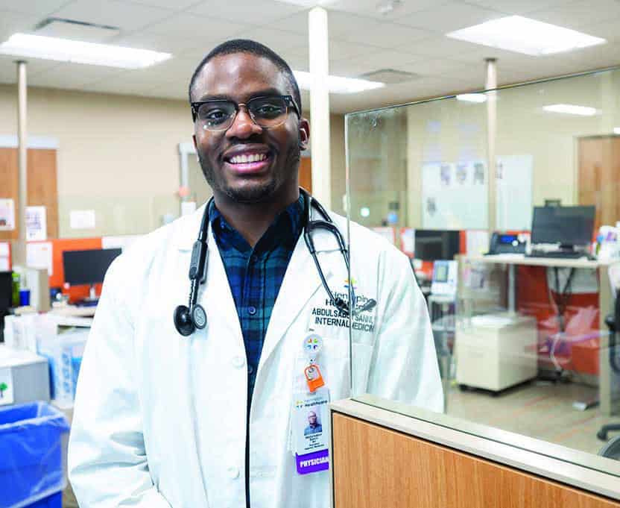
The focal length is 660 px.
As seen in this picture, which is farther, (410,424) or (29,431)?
(29,431)

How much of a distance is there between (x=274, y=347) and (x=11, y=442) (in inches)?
57.5

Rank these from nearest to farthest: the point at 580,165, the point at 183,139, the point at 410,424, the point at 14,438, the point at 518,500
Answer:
the point at 518,500 → the point at 410,424 → the point at 14,438 → the point at 580,165 → the point at 183,139

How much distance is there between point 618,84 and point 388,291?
0.51 m

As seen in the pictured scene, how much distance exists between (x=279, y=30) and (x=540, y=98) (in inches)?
141

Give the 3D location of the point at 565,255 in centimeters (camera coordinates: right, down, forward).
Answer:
(169, 1, 436)

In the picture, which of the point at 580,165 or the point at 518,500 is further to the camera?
the point at 580,165

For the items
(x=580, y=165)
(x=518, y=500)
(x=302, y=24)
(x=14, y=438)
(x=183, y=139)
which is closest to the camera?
(x=518, y=500)

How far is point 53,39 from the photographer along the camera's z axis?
460 centimetres

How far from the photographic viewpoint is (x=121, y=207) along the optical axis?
5.92 m

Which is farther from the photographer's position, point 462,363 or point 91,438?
point 462,363

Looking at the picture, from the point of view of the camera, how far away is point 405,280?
118cm

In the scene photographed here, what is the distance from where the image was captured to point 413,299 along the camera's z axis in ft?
3.88

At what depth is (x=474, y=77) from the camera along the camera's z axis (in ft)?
20.4

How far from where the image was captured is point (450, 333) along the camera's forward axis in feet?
15.5

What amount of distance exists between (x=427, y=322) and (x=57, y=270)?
4.82 metres

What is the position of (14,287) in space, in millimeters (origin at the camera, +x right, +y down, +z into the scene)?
(-2011, 228, 4492)

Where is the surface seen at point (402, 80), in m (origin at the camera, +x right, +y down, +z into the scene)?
(0.85, -1.61, 6.10)

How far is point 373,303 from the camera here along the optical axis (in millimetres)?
1129

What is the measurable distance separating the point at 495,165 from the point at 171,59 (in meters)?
2.78

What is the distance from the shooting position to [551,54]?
530 cm

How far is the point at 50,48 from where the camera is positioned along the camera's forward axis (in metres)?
4.89

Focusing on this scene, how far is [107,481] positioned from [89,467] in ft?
0.15
